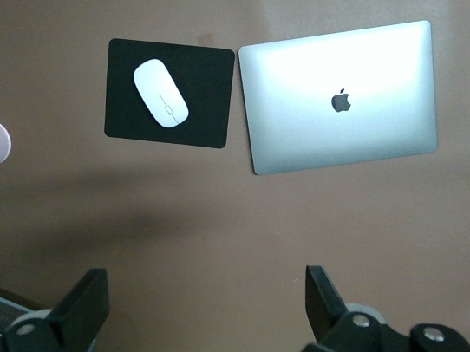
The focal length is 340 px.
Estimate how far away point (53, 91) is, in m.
0.557
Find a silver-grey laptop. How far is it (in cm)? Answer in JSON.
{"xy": [342, 98], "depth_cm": 53.8}
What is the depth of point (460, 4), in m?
0.518
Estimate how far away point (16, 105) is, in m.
0.563
